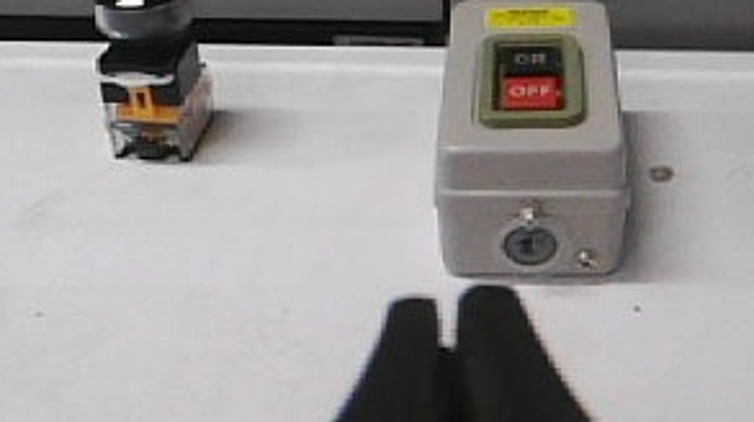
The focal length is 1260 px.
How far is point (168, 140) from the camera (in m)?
0.45
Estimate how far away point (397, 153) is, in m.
0.46
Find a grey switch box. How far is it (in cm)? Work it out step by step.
Pixel: (528, 142)
Edge pixels: (438, 138), (624, 138)
Size in pixels = 624 - 438 = 186 px
True size ≈ 5.5 cm
Distance = focal length · true size / size in pixels = 1260 · 5.5 / 186 = 37.3 cm
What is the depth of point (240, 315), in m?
0.38
